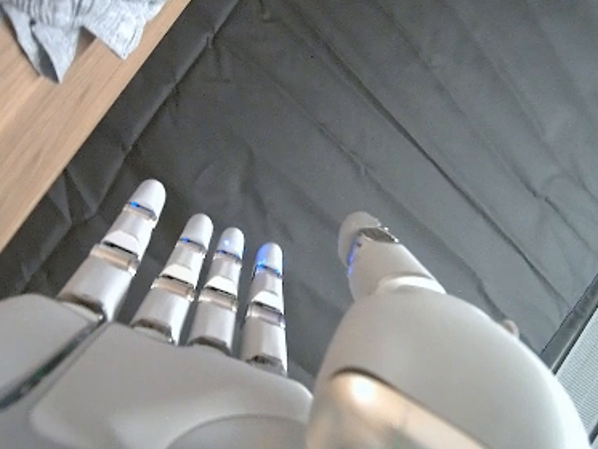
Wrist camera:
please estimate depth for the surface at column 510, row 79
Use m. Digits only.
0.662
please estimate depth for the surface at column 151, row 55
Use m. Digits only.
0.474
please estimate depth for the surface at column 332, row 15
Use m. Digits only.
0.564
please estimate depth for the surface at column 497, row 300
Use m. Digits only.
0.655
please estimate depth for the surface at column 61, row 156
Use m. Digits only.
0.405
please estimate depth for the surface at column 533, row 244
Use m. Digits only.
0.676
